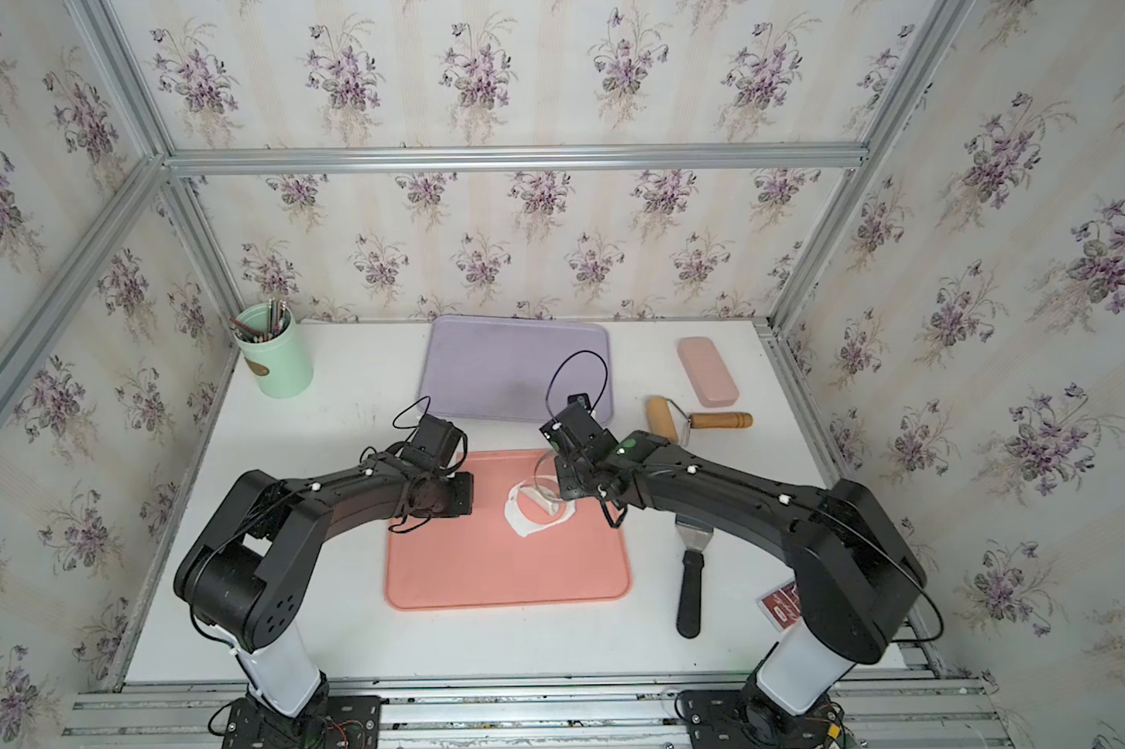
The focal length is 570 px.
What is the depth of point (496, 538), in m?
0.920
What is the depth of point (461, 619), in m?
0.838
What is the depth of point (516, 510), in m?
0.945
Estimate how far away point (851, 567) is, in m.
0.459
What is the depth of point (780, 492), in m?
0.515
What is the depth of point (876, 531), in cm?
46.9
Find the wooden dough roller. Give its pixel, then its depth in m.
(697, 418), 1.040 m
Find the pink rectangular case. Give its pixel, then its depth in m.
(712, 381), 1.108 m
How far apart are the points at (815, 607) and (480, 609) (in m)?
0.496
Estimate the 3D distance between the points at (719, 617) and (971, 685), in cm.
34.7
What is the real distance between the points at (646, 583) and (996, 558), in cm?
46.6
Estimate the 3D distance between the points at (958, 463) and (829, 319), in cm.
36.5
